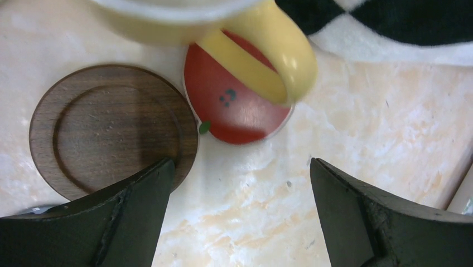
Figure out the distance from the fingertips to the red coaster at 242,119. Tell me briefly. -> Something like 3.7 cm.
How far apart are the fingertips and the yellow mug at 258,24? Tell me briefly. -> 9.5 cm in a straight line.
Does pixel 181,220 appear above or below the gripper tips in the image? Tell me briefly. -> In the image, pixel 181,220 is below the gripper tips.
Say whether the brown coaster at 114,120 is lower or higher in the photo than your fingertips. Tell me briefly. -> The brown coaster at 114,120 is higher in the photo.
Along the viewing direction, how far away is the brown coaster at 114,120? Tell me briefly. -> Estimated at 14.1 cm.
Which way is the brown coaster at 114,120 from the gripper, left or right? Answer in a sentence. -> I'm going with left.
